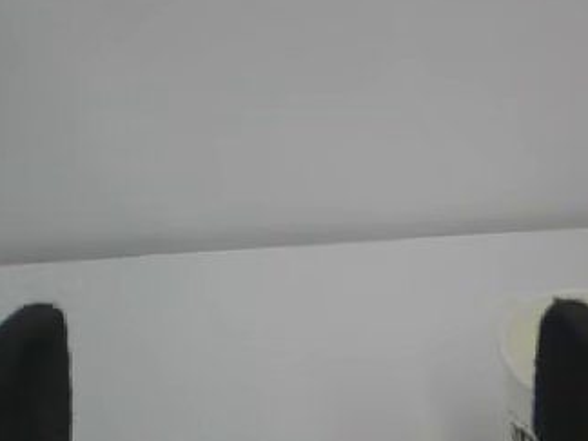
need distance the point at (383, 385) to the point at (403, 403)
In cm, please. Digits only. 2.0
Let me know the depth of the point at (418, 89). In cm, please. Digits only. 66.9
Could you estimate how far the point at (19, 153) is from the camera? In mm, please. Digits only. 688
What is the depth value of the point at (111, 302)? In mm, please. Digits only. 675
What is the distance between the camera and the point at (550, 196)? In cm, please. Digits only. 73.5
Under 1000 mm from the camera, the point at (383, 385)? yes
